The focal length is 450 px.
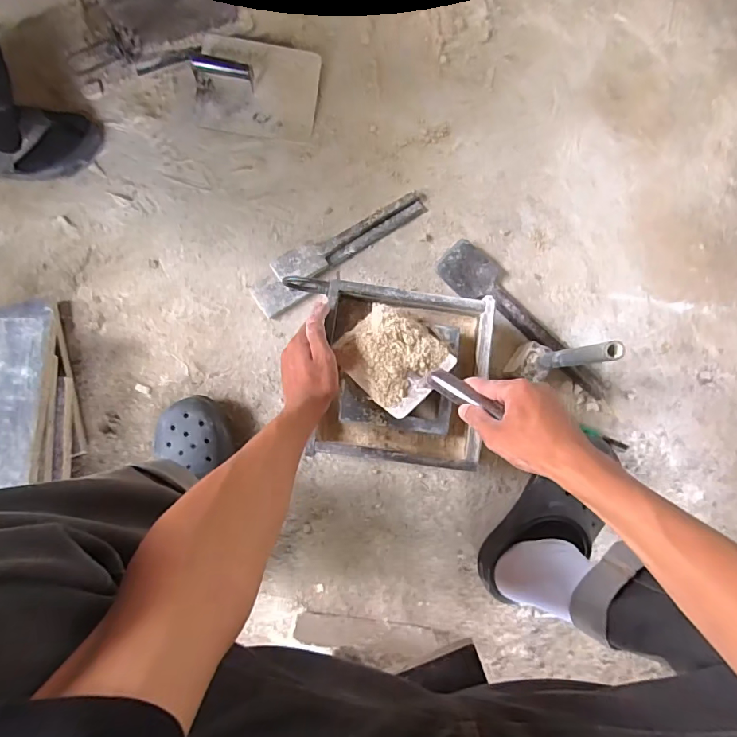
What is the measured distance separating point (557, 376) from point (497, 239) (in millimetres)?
252

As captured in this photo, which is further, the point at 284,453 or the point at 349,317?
the point at 349,317

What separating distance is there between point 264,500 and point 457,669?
0.311 metres

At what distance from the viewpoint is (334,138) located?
31.51 inches

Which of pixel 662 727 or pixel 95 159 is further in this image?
pixel 95 159

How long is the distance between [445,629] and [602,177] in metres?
0.783

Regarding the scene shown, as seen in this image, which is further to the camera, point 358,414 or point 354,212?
point 354,212

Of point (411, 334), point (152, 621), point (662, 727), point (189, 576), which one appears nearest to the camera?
point (152, 621)

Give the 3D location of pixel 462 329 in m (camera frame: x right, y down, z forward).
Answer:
(0.137, -0.057, 0.647)

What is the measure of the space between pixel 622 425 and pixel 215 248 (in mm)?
732

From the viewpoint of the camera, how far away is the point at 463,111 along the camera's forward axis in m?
0.817

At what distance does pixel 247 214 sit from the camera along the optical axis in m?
0.774

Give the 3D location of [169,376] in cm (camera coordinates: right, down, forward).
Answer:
(-31.7, 1.2, 71.2)

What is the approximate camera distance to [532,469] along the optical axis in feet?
1.254

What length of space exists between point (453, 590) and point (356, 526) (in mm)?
172

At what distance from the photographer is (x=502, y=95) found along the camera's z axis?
32.24 inches

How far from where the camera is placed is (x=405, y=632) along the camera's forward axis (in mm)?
625

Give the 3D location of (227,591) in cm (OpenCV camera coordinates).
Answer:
(-8.5, 13.5, 27.0)

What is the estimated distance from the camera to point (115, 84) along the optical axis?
0.819 meters

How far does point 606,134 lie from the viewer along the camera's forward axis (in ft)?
2.608

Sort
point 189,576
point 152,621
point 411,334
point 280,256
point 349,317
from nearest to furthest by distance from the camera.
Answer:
point 152,621 < point 189,576 < point 411,334 < point 349,317 < point 280,256

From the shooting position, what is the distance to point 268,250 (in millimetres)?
758

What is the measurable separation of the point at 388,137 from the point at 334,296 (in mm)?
389
